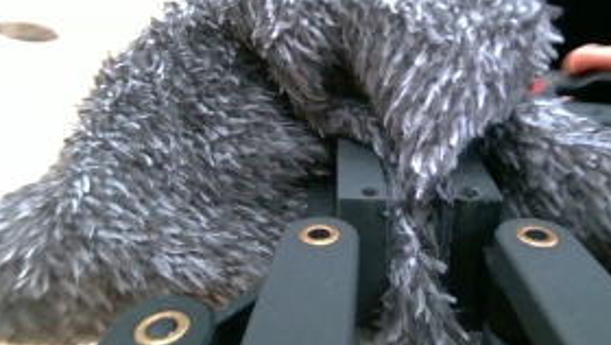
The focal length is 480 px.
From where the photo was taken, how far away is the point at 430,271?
82 millimetres

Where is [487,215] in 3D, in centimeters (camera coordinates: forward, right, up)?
(7.9, 3.1, -0.7)

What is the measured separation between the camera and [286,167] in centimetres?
10.7

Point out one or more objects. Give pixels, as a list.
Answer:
- cloth (326, 112)

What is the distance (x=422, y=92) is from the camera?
8.6 centimetres

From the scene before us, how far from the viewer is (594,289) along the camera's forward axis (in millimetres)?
58

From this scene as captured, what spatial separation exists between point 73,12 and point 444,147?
1.552ft

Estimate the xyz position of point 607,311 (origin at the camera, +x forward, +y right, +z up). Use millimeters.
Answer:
(55, 37, -17)

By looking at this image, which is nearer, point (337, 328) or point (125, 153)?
point (337, 328)

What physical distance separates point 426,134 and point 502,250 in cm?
2.6

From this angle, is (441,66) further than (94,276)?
No

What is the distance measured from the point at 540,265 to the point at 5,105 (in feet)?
1.135

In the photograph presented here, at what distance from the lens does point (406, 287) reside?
82 millimetres

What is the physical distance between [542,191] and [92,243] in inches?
3.74

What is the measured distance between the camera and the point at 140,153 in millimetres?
113

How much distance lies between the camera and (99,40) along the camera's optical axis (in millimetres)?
430

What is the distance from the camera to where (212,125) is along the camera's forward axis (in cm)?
11.1

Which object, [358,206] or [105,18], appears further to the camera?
[105,18]
